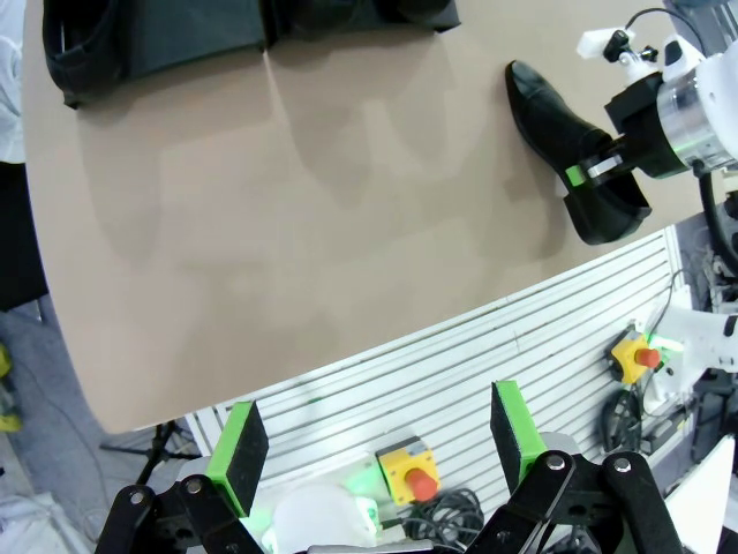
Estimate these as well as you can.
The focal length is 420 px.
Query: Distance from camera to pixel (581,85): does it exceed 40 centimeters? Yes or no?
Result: Yes
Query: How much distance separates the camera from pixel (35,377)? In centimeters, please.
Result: Close to 105.2 centimeters.
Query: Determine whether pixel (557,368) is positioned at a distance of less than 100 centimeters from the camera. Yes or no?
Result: Yes
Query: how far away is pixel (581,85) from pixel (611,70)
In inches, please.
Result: About 4.0 inches.
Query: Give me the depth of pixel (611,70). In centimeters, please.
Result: About 56.8 centimeters.
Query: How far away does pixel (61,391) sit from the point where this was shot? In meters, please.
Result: 1.082 meters or so.
